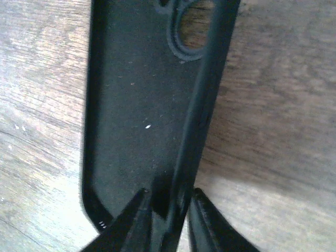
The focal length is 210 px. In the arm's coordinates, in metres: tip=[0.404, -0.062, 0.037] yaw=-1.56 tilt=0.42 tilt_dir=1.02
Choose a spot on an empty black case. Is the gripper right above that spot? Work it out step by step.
Empty black case: at (136, 105)
Going straight down, the gripper lands at: (172, 197)
Error right in the picture ~ -0.026 m
Error up in the picture ~ 0.041 m
Picture right, in the arm's axes = (cos(yaw), sin(yaw)) = (cos(-1.56), sin(-1.56)) = (0.011, -1.000)
Picture up, in the arm's axes = (-sin(yaw), cos(yaw)) = (1.000, 0.011)
Move = error right * picture right + error up * picture up = -0.026 * (0.011, -1.000) + 0.041 * (1.000, 0.011) = (0.041, 0.026) m
Goal = tip + move = (0.404, -0.062) + (0.041, 0.026) = (0.445, -0.036) m
Length of the move = sqrt(0.041**2 + 0.026**2) = 0.049 m
Lined up (within 0.02 m)? 0.049 >= 0.02, so no
